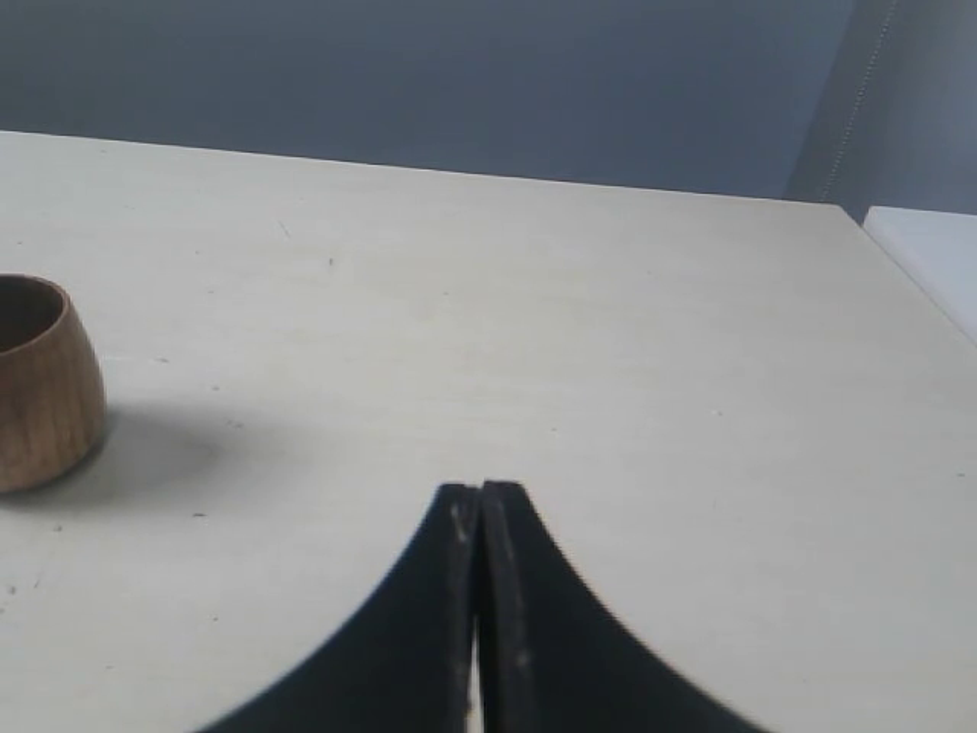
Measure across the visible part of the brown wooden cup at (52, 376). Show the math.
True size ≈ 8.3 cm
Edge pixels: (52, 283), (52, 477)
Apparent size = 477 − 283 = 194 px
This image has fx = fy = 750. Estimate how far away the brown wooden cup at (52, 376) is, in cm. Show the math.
Depth = focal length × true size / apparent size = 750 × 8.3 / 194 = 32.1 cm
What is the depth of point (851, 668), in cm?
30.1
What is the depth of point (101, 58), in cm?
84.3
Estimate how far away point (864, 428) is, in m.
0.429
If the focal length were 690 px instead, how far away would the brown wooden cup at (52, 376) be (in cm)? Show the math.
Depth = focal length × true size / apparent size = 690 × 8.3 / 194 = 29.5 cm
